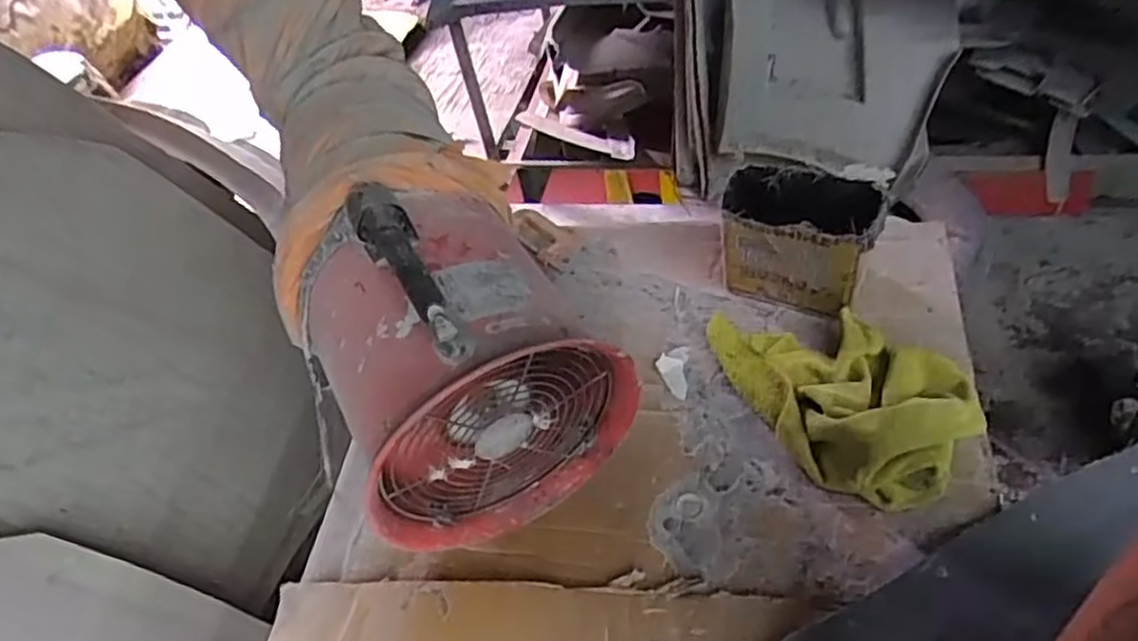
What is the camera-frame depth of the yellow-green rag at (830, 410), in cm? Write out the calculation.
Edge pixels: (706, 327), (954, 454)
Physical size across the line of sight ≈ 31.3 cm
Size in pixels = √((954 - 706)² + (454 - 327)²) = 279 px
Focal length ≈ 730 px
Depth = focal length × physical size / size in pixels = 730 × 31.3 / 279 = 81.9 cm
